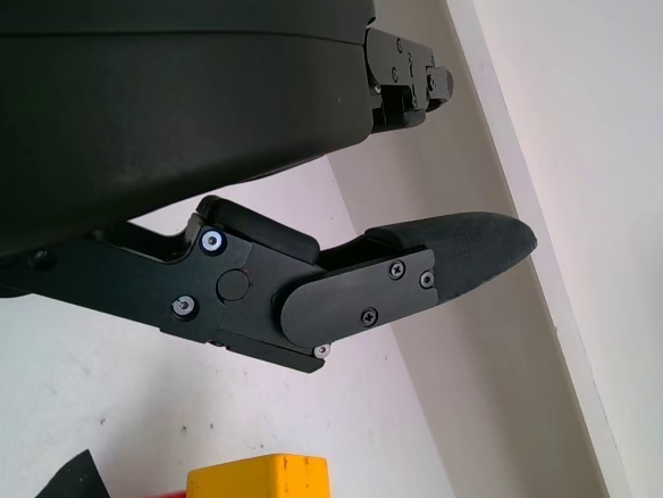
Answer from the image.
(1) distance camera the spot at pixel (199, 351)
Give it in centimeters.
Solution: Somewhere near 28.3 centimeters.
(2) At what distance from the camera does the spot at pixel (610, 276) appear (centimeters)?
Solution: Around 52.5 centimeters.
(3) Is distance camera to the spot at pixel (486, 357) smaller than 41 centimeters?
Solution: No.
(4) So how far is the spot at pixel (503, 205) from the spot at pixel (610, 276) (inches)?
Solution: They're about 6.1 inches apart.
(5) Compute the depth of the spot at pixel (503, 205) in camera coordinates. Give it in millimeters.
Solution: Depth: 524 millimeters.
